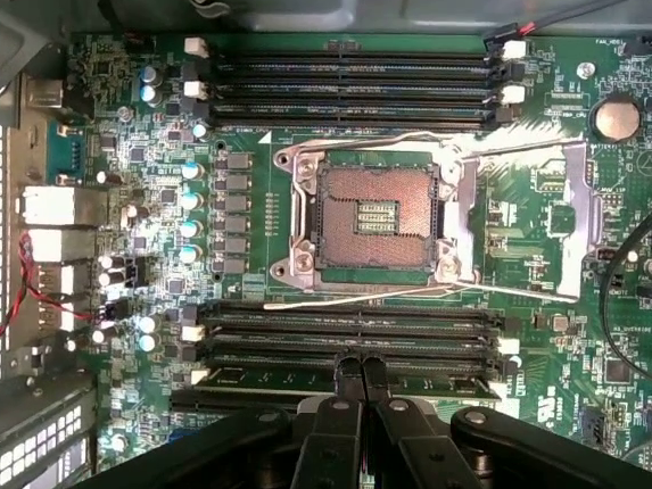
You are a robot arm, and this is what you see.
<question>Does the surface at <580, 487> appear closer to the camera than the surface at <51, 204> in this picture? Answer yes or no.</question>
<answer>yes</answer>
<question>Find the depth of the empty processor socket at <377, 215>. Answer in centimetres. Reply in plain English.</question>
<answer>Roughly 22.0 cm.</answer>
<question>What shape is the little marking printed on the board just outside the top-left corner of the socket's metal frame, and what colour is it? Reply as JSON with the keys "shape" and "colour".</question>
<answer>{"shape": "triangle", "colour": "white"}</answer>
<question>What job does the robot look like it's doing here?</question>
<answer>It seems to be working on a computer motherboard, with its gripper at a memory module in the lower bank of slots.</answer>
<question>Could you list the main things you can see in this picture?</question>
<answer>I can see a green circuit board with a processor socket and its open metal frame, black memory slots, a round coin battery, capacitors, some red and black wires, and a black gripper.</answer>
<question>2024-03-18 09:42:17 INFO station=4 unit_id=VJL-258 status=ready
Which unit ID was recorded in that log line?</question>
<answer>The log line records the unit ID as VJL-258.</answer>
